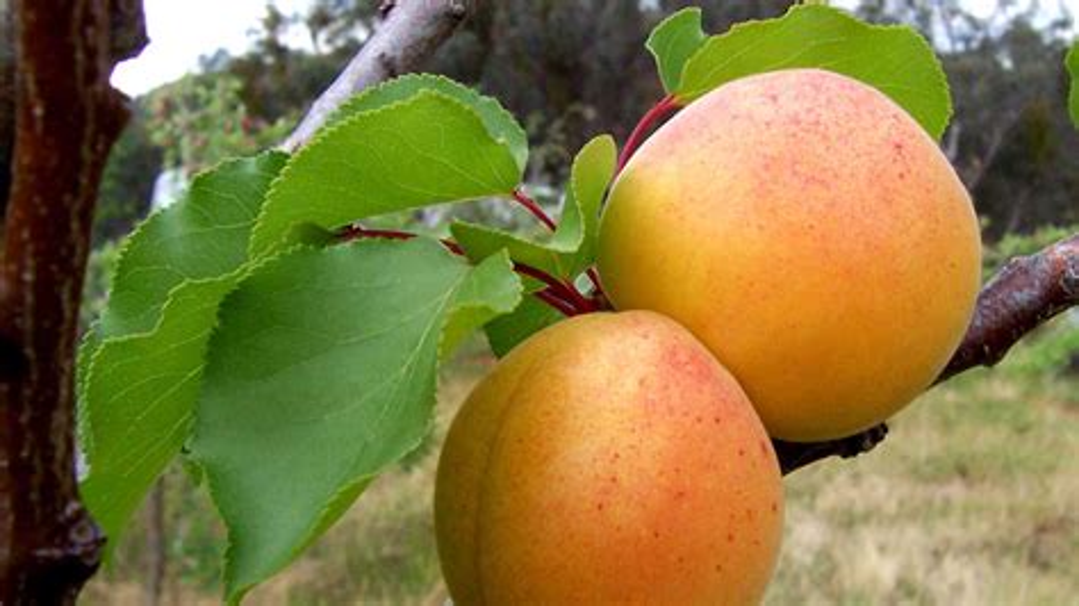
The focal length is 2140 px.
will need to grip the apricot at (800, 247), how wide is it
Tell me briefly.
About 50 millimeters across.

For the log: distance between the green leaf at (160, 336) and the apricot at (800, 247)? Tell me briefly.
Estimated: 86 millimeters.

